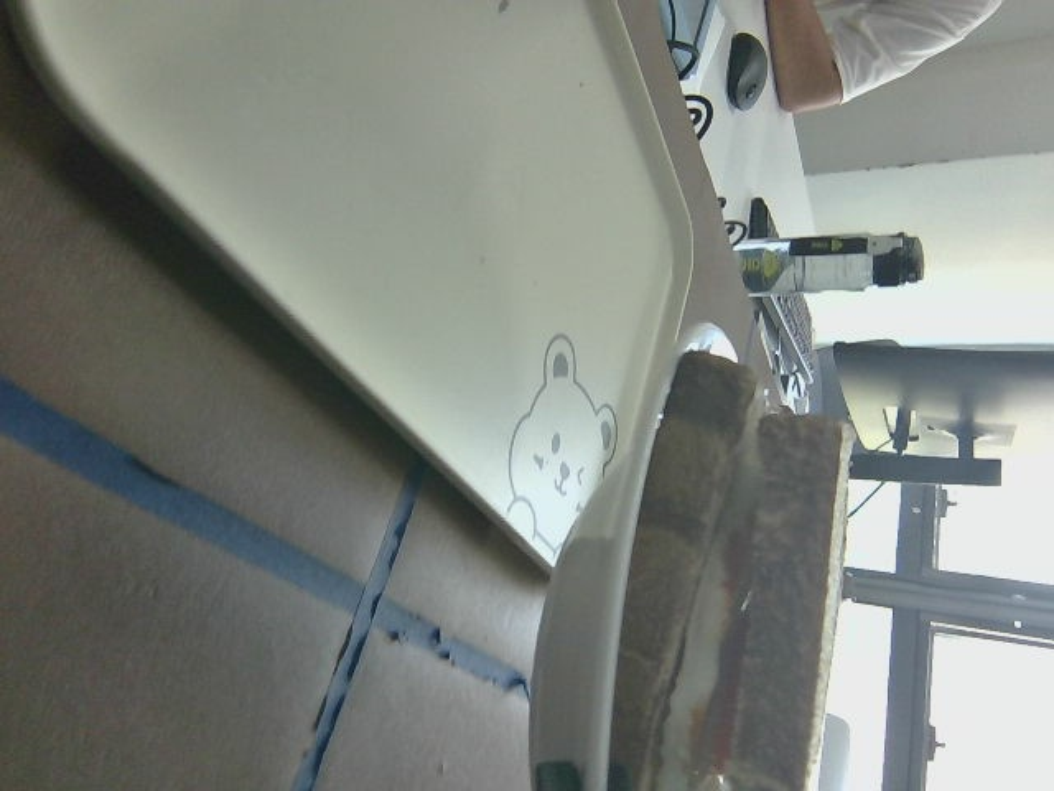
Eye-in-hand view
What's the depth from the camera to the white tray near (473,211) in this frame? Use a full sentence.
The camera is separated from the white tray near (473,211) by 289 mm.
